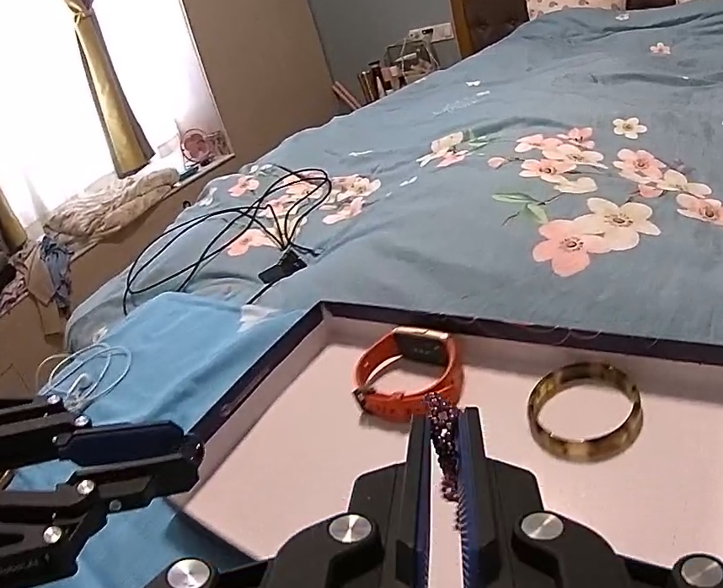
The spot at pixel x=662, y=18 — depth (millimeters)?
1372 mm
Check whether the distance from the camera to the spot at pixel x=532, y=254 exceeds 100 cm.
No
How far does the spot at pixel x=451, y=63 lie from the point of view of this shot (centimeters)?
236 cm
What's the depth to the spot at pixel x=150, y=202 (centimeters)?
219 cm
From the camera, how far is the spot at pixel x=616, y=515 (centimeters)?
20 cm
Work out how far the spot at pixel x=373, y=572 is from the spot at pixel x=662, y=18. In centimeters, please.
192 cm
